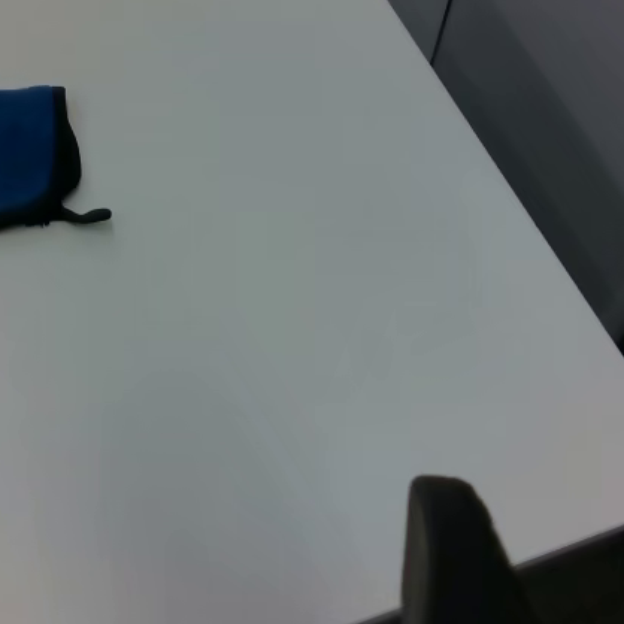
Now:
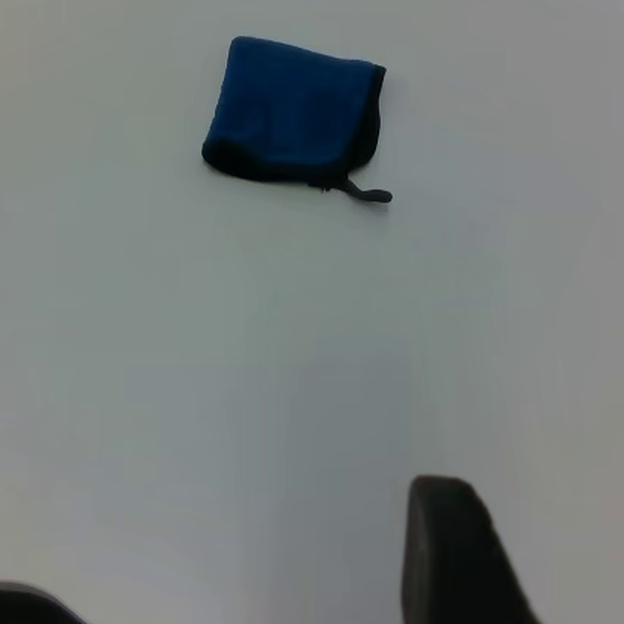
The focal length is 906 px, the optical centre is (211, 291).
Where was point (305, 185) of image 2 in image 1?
[22, 227]
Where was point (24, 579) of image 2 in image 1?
out of view
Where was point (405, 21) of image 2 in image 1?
[68, 36]
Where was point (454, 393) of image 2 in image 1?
[229, 381]
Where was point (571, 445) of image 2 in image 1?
[346, 391]
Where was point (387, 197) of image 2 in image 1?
[107, 214]
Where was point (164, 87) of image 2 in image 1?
out of view
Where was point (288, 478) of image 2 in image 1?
[99, 527]
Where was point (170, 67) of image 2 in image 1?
out of view
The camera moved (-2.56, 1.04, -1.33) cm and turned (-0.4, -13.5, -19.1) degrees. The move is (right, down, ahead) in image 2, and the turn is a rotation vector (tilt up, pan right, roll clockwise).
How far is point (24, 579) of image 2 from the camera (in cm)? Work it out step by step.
Match in image 1: out of view, so can't triangulate
Estimated depth ≈ 45.5 cm
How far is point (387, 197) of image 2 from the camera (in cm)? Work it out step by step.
Match in image 1: (107, 214)
Lens distortion: small
With the camera's turn undone = (107, 214) rotated by (0.4, 13.5, 19.1) degrees = (350, 213)
Shift in x = 350 - 387 = -37 px
Pixels from centre = 350 - 211 = 139 px
Depth = (focal length * move right - pixels from centre * move ahead) / shift = (906 * (-2.56) - 139 * (-1.33)) / (-37) = (-2319.36 - (-184.87)) / (-37) = -2134.49 / (-37) = 57.7 cm
